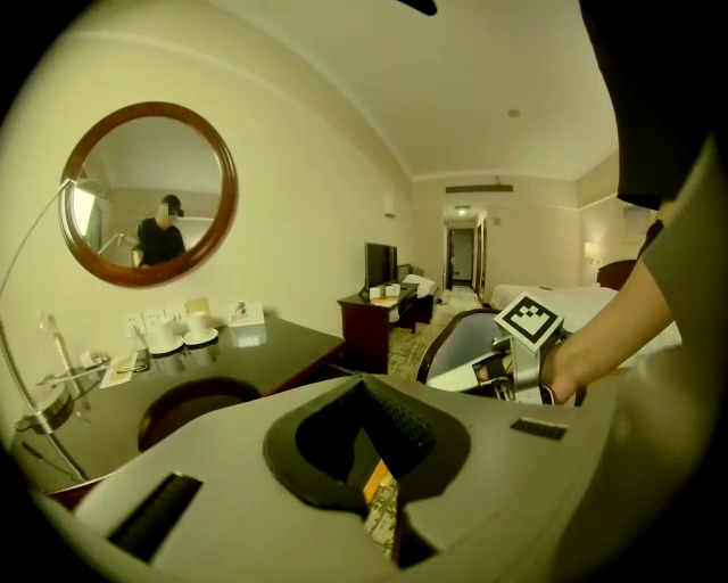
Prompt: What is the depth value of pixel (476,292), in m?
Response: 4.29 m

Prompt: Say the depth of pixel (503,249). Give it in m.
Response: 2.85 m

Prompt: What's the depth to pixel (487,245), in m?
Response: 3.02 m

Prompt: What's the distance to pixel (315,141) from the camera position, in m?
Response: 1.07 m

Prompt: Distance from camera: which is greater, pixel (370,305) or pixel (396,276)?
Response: Pixel (396,276)

